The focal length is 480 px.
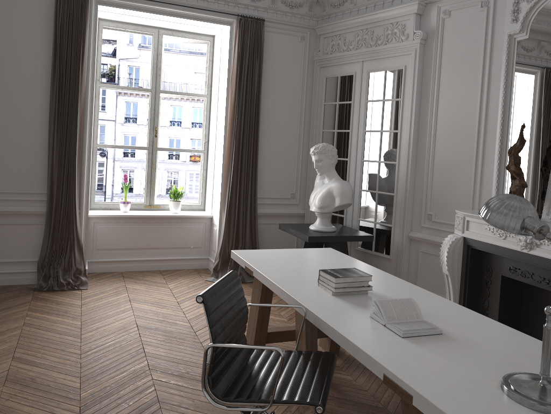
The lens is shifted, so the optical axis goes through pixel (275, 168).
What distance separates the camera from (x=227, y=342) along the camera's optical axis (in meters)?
2.17

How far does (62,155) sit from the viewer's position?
4.99 m

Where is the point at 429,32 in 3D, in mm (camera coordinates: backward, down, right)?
(-4796, -1371, 1549)

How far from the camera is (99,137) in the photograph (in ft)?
27.9

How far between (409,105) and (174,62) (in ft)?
17.6

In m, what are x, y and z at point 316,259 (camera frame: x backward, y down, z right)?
(-3.63, 0.70, 0.31)

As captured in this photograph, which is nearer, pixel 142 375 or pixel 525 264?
pixel 142 375

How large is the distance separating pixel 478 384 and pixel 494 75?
321 cm

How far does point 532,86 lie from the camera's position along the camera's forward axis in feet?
12.6

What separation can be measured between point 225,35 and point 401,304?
4.35m

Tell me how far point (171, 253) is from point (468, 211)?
355 cm

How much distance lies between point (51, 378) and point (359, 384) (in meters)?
2.04

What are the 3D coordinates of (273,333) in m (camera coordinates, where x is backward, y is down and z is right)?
(-3.53, 1.23, -0.01)

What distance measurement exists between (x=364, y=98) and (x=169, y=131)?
15.4ft

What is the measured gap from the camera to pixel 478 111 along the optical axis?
14.2 ft

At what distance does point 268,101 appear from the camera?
592 cm

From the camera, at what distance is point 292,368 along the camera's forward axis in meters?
2.25

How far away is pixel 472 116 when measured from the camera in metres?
4.41

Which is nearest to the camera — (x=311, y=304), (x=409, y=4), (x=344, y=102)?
(x=311, y=304)

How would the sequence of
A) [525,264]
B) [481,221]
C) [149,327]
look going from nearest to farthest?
[525,264] → [481,221] → [149,327]

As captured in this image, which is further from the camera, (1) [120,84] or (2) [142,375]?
(1) [120,84]

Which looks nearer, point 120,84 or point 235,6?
point 235,6

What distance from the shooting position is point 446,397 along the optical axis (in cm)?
164
